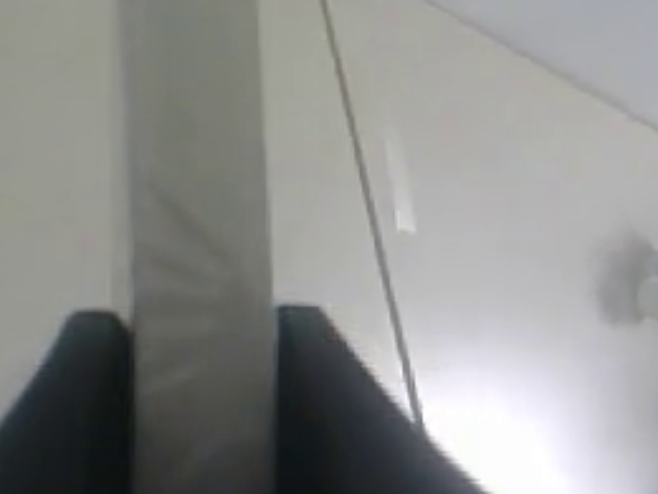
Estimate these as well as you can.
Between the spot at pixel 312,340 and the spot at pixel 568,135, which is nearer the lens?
the spot at pixel 312,340
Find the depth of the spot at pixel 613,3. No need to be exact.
about 44in
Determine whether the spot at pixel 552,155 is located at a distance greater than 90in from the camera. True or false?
false
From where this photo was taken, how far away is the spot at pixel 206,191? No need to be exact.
about 4in
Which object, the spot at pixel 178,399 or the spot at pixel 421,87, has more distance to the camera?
the spot at pixel 421,87
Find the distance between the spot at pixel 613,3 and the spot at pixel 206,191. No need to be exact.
about 42in
